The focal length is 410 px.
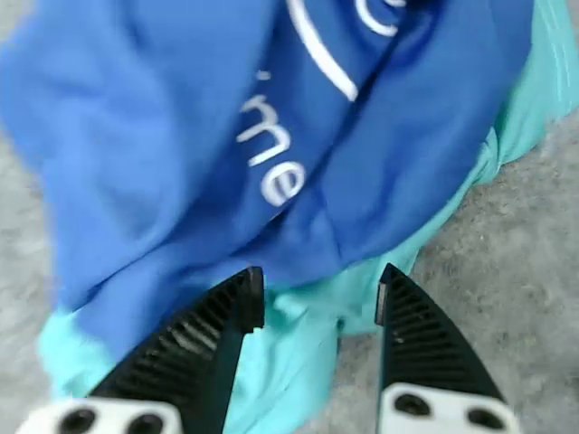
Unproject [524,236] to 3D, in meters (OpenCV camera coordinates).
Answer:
(0.103, 0.010, 0.173)

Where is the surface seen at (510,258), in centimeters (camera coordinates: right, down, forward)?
(9.9, 1.9, 17.5)

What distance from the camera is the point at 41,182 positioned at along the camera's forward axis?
0.562 feet

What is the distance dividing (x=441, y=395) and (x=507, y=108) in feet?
0.391

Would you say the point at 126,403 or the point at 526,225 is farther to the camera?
the point at 526,225

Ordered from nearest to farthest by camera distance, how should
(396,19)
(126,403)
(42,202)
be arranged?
(126,403)
(396,19)
(42,202)

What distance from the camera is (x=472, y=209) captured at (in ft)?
0.559

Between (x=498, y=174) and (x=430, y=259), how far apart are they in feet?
0.144

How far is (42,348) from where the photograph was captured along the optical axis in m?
0.187

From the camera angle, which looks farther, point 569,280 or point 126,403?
point 569,280

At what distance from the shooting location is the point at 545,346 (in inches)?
7.36

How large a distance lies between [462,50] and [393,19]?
26mm

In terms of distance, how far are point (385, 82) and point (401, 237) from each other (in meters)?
0.056

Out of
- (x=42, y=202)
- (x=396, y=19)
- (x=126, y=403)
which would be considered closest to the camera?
(x=126, y=403)

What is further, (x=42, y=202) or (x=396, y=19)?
(x=42, y=202)

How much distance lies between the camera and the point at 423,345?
0.301 feet

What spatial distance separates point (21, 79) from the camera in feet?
0.503

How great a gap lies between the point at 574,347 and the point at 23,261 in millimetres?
251

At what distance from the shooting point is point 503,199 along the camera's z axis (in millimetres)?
169

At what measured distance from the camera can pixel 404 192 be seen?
0.490 ft

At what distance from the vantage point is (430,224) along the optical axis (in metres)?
0.155

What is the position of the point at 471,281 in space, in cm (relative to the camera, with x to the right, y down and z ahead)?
(8.4, 3.0, 17.9)

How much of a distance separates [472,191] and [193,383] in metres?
0.135
